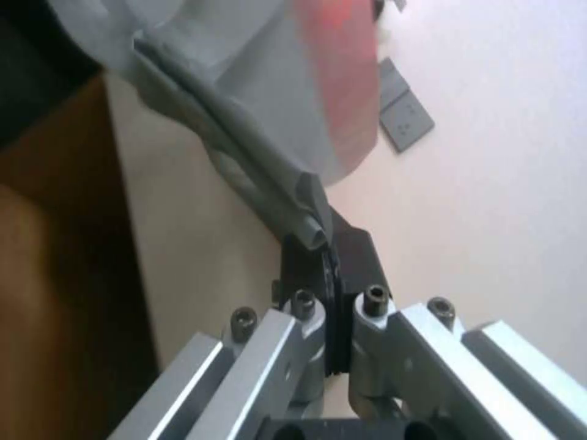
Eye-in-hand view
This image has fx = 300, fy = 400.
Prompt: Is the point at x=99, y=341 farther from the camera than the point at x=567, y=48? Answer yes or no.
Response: No.

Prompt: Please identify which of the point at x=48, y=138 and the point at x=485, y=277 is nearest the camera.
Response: The point at x=48, y=138.

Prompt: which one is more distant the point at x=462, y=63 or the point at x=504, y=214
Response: The point at x=462, y=63.

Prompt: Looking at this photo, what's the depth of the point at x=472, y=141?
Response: 60.1 centimetres.

